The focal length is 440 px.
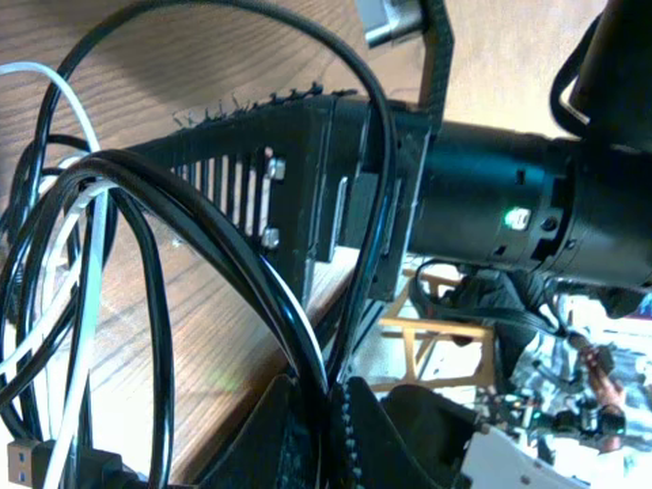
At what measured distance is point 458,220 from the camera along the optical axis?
157 mm

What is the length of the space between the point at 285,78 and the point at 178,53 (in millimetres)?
116

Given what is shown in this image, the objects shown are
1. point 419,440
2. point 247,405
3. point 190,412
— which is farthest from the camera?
point 247,405

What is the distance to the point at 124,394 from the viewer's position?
271mm

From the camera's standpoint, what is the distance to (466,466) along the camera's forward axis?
0.279 m

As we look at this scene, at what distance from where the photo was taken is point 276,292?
85 mm

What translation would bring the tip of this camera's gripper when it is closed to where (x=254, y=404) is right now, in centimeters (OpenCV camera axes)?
(-5.9, 10.2, 27.8)

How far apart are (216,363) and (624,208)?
281mm

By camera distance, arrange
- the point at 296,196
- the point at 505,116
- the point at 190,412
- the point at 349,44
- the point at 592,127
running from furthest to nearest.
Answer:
the point at 505,116
the point at 349,44
the point at 190,412
the point at 592,127
the point at 296,196

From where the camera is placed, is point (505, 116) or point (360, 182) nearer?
point (360, 182)

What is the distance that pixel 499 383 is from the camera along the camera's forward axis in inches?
62.50

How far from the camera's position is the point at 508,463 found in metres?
0.283

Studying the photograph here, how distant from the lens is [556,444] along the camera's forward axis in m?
1.493

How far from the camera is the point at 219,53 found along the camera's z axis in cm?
32.0

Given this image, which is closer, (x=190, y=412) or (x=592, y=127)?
(x=592, y=127)

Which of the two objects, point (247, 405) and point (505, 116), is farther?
point (505, 116)

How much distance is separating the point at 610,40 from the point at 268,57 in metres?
0.281

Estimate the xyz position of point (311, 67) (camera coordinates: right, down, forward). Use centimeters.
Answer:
(-1.4, -16.8, 41.6)

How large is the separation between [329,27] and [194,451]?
15.42 inches

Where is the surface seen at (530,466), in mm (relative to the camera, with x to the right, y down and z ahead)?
(132, 144, 284)

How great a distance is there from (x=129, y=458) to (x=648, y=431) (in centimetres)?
164.1

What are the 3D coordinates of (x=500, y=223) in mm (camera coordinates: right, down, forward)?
(62, -7, 156)

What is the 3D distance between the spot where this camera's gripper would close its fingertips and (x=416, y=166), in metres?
0.077

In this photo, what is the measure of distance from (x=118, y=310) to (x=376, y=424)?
9.29 inches

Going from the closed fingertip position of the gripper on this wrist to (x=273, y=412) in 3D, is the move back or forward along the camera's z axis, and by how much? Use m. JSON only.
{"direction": "back", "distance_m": 0.020}

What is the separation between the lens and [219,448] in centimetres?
34.1

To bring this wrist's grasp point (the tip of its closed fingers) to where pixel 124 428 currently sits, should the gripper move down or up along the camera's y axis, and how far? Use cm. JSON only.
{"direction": "down", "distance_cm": 8.1}
